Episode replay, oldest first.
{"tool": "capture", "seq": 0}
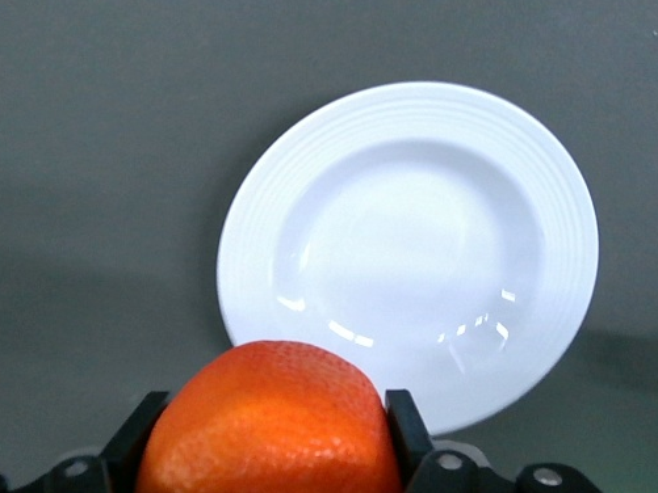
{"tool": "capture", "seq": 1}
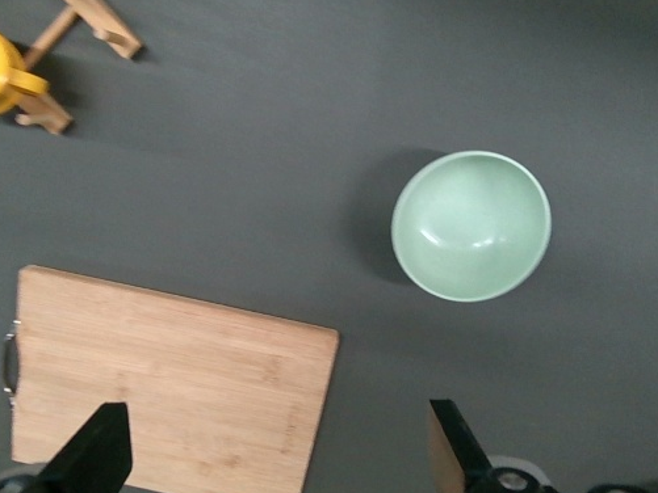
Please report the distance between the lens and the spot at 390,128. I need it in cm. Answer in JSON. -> {"estimate_cm": 47.9}
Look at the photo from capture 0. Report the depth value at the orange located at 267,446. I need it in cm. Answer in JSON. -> {"estimate_cm": 11.0}
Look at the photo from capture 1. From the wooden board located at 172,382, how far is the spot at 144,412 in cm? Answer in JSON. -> {"estimate_cm": 5.3}
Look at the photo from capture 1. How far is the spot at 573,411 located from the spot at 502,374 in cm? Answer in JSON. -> {"estimate_cm": 9.1}
